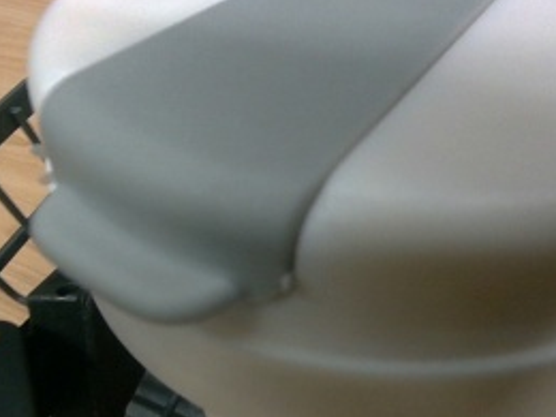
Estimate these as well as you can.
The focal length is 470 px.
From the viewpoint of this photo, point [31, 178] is 0.26 meters away.
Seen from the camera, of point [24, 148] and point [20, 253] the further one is point [24, 148].
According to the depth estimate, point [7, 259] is 0.16 meters from the camera.
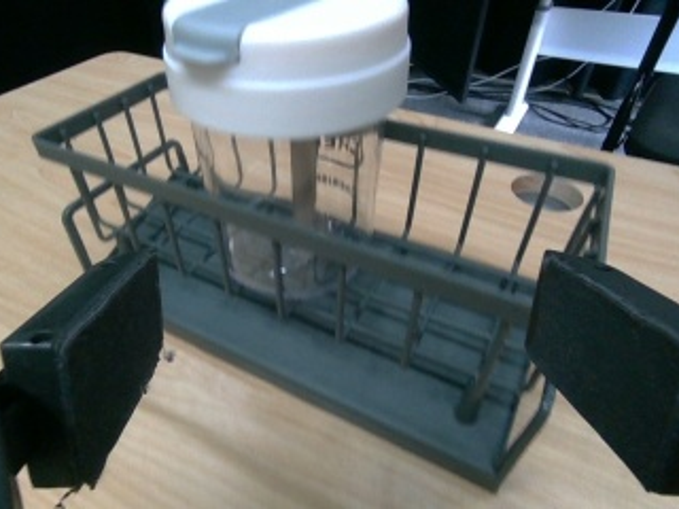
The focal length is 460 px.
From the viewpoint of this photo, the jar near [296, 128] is 0.14 meters away.
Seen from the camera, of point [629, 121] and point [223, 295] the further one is point [629, 121].
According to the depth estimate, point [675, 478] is 0.07 meters from the camera.
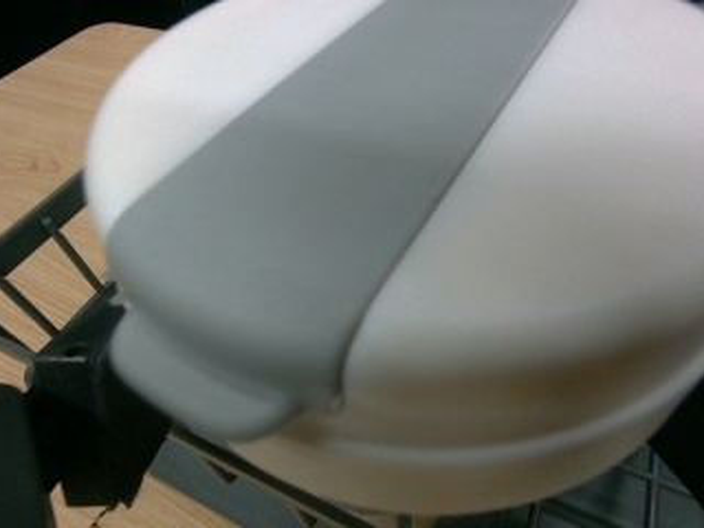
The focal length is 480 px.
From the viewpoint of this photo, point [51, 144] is 0.34 meters away.
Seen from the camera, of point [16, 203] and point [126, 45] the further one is point [126, 45].
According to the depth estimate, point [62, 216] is 0.14 meters from the camera.
